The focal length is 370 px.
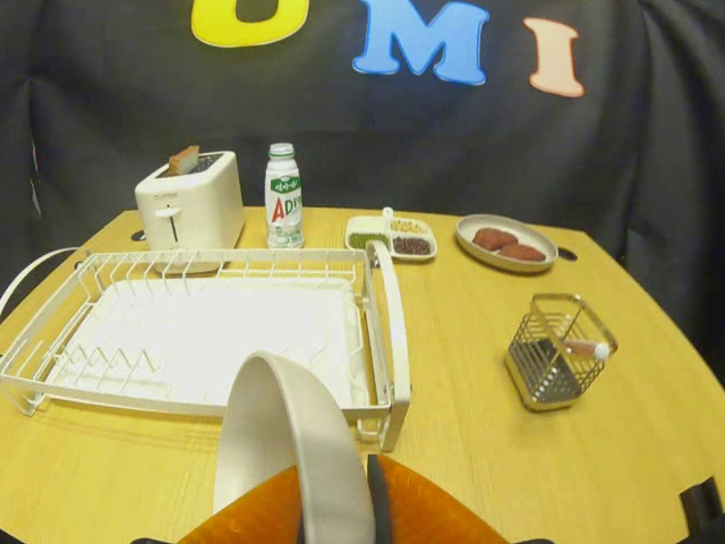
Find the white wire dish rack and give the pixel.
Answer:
(181, 329)

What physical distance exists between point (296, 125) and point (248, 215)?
29.7 cm

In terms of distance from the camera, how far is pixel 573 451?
275 mm

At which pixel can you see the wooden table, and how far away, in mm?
[522, 461], 269 mm

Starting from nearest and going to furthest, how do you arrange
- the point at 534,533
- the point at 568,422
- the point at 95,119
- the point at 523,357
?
the point at 534,533 → the point at 568,422 → the point at 523,357 → the point at 95,119

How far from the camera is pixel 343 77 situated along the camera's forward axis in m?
0.784

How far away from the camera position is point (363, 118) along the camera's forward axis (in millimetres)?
844

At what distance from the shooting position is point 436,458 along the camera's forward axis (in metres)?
0.277

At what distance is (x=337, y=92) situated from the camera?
801 mm

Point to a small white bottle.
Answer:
(282, 197)

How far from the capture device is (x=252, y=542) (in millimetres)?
69

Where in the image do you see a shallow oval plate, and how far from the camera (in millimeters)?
(506, 241), 671 millimeters

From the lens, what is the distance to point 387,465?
0.120 metres

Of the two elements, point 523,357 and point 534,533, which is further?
point 523,357

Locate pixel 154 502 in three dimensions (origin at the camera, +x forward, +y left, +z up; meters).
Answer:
(0.204, 0.166, -0.204)

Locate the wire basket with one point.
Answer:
(557, 354)

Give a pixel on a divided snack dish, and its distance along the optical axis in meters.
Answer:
(390,232), 0.687 meters

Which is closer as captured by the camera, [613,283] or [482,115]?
[613,283]

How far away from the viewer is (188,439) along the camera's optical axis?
26.8 cm

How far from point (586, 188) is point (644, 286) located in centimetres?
37.4

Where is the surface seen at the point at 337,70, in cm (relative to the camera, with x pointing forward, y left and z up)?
(77.2, 5.5, 56.2)

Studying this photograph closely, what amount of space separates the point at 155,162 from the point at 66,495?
857mm

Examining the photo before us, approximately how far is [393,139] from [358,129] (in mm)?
92
